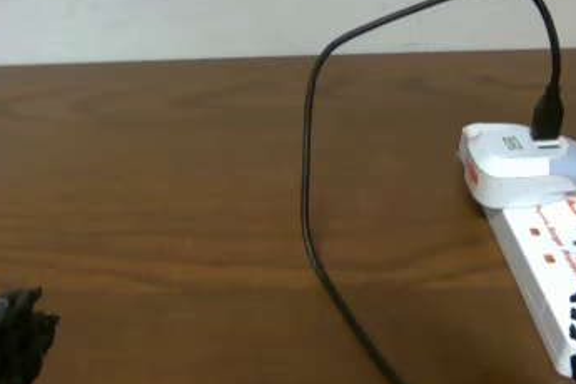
Relative to the end effector, the white adapter near <563, 247> falls on the right.
The along-axis distance from the fingertips to the white adapter near <563, 247> works out to 17.5 cm.
